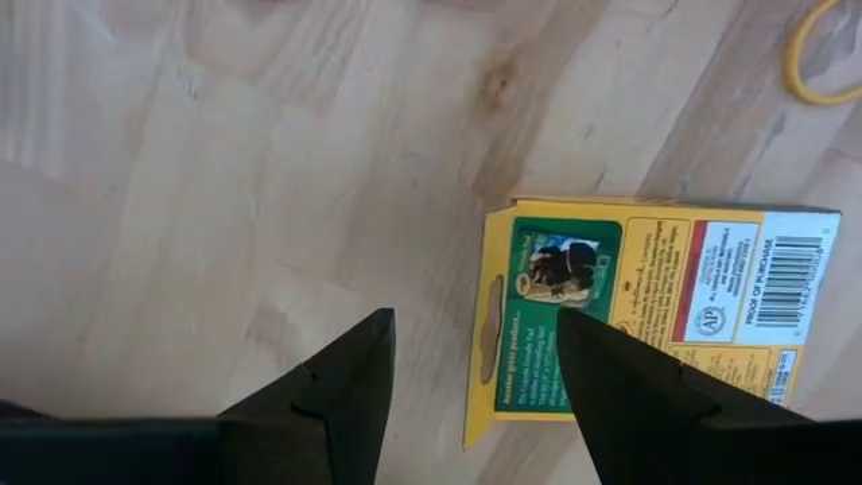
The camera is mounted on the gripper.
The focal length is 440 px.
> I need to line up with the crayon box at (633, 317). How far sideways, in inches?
right by 2.0 inches
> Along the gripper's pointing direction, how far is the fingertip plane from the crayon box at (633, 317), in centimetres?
about 2.1 centimetres
